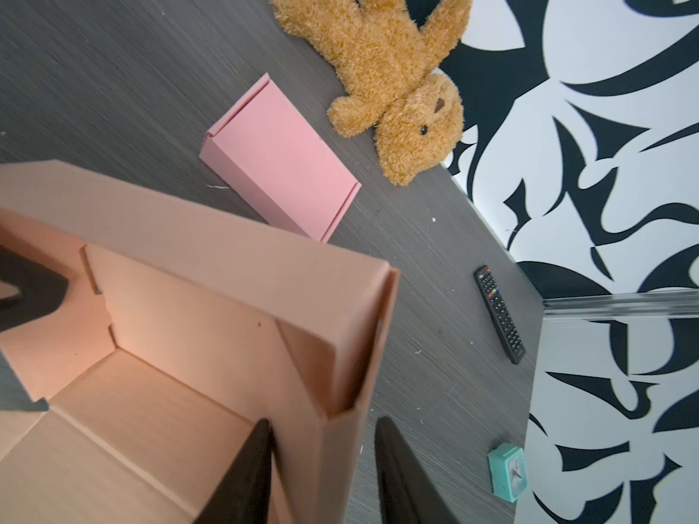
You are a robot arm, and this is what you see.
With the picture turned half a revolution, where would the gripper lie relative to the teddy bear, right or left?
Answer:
right
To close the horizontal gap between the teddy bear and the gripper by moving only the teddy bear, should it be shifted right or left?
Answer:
left
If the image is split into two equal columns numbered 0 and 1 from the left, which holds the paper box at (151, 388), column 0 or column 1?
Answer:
column 0
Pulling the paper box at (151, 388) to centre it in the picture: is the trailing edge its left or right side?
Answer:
left
